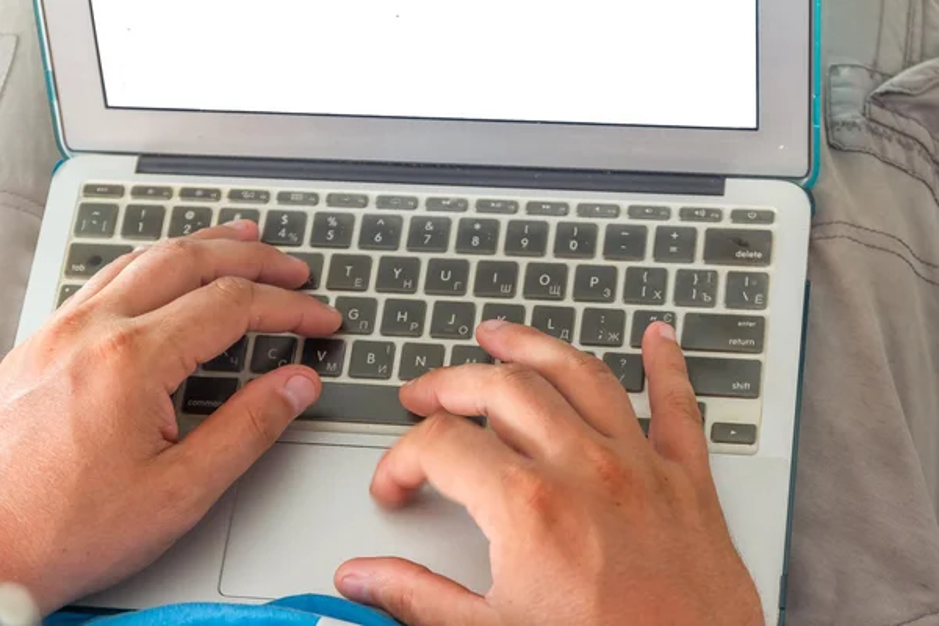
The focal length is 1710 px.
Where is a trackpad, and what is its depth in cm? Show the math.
Pixel: (335, 525)
Edges: (232, 518), (485, 540)
Apparent span = √((485 - 232)² + (540 - 518)²) = 254 px
Real span ≈ 9.4 cm
Depth = focal length · real span / apparent span = 1710 · 9.4 / 254 = 63.3 cm
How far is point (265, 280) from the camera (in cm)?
66.7
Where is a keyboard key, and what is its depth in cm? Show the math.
Pixel: (360, 406)
Edges: (307, 409), (420, 418)
Apparent span = √((420 - 307)² + (418 - 409)²) = 113 px
Real span ≈ 4.3 cm
Depth = focal length · real span / apparent span = 1710 · 4.3 / 113 = 65.1 cm
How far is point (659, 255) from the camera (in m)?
0.654
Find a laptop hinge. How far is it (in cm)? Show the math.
Pixel: (438, 174)
Edges: (138, 165), (725, 183)
Apparent span = √((725 - 138)² + (183 - 165)²) = 587 px
Real span ≈ 23.4 cm
Depth = focal length · real span / apparent span = 1710 · 23.4 / 587 = 68.2 cm
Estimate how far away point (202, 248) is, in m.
0.657
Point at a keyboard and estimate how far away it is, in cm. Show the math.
Pixel: (471, 282)
Edges: (71, 257), (766, 307)
Apparent span = √((766 - 71)² + (307 - 257)²) = 697 px
Real span ≈ 26.7 cm
Depth = focal length · real span / apparent span = 1710 · 26.7 / 697 = 65.5 cm
